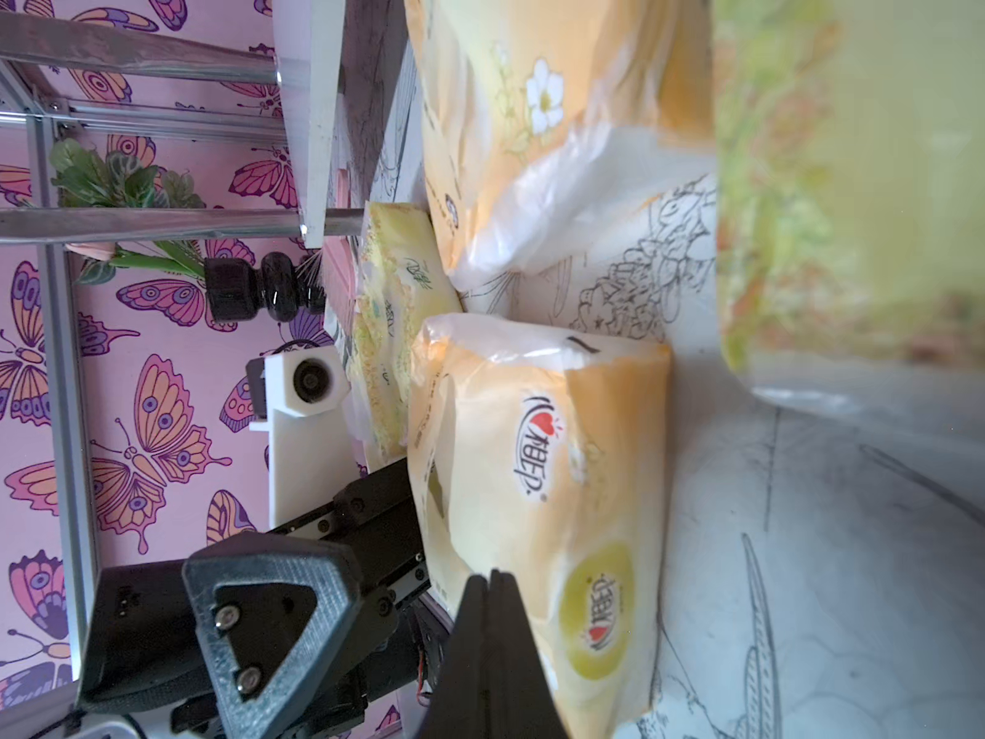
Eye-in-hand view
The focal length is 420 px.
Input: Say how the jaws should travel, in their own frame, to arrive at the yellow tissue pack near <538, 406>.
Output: 0.012 meters to the right, then 0.031 meters up, then 0.028 meters forward
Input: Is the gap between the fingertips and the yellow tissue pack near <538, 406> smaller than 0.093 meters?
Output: yes
